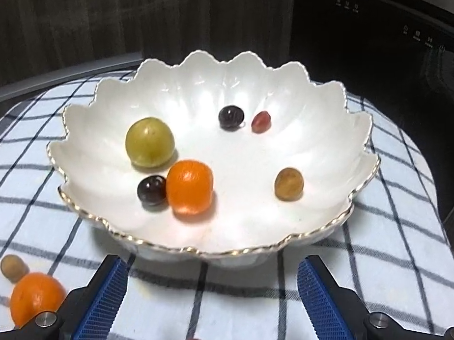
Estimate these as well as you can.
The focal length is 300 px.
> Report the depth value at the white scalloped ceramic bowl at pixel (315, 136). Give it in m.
0.300
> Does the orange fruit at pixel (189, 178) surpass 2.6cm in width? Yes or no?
yes
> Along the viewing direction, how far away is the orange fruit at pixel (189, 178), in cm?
22.9
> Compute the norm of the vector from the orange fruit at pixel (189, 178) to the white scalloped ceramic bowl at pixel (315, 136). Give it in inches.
5.9
